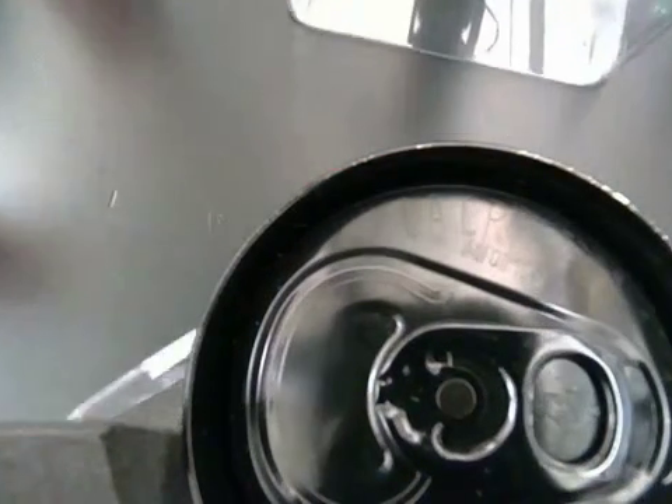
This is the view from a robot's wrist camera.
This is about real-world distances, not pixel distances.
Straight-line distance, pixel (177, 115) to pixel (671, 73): 337 mm.
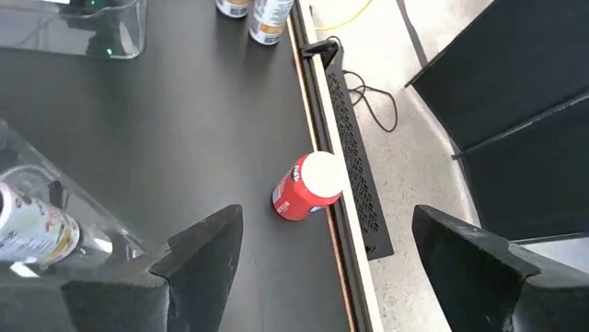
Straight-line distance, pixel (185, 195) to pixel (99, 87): 198 mm.
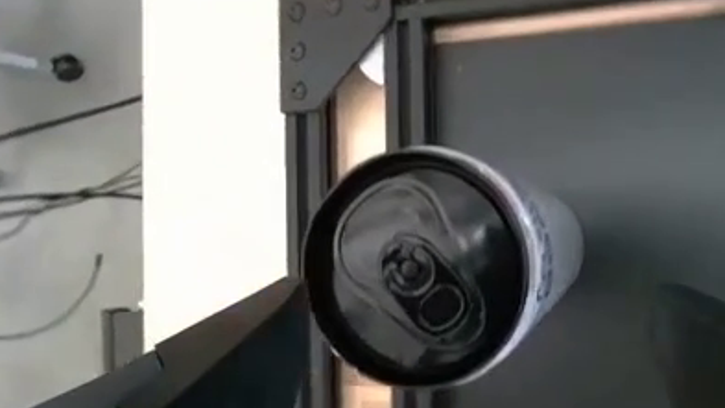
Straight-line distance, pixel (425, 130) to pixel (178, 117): 157 mm.
